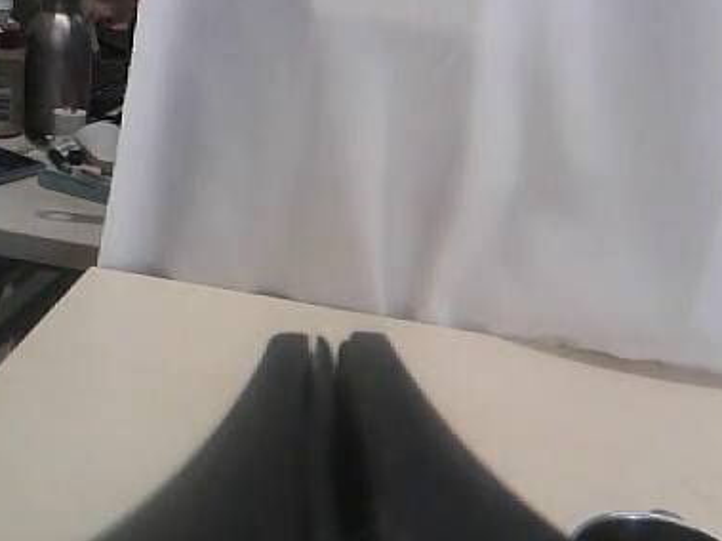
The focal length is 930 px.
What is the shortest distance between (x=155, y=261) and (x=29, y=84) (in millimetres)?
412

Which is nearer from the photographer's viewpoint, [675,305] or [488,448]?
[488,448]

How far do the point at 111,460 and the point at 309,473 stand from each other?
0.452 m

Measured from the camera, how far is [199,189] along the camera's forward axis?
69.7 cm

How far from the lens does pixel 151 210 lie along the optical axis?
70.7cm

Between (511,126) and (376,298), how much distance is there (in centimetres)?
16.6

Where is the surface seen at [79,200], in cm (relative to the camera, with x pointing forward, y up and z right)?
(87.8, 6.6, -26.6)

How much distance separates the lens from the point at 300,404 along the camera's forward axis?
0.316 ft

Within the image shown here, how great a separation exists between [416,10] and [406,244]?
0.563 ft

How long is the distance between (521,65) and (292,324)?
0.803 feet

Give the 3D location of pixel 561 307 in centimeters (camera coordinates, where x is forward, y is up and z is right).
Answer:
(69.4, -2.7, 14.6)

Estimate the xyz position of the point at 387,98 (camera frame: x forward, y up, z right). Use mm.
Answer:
(654, 122, 19)

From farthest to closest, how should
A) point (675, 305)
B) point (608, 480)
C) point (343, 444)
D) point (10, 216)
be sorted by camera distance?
point (10, 216)
point (675, 305)
point (608, 480)
point (343, 444)

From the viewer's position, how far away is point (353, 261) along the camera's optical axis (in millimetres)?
705

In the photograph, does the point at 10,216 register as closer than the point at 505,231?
No

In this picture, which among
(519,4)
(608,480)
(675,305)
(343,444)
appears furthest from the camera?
(675,305)

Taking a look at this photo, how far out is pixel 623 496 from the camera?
1.805ft

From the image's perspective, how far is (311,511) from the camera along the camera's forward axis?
0.077 meters

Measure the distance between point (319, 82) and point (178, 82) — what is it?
10.3 centimetres

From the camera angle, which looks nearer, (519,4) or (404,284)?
(519,4)

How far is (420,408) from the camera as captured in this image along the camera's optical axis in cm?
9.8

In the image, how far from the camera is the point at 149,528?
72mm

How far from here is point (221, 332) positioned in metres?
0.657
